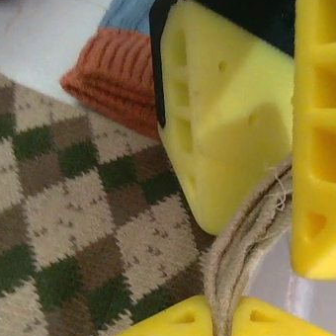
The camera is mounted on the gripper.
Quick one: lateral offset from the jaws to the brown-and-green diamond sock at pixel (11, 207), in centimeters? left by 6.4 centimeters
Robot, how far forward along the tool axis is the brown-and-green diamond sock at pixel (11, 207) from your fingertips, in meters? about 0.031 meters
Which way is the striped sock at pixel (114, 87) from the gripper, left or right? left
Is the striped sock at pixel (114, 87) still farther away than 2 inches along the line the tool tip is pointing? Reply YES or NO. YES
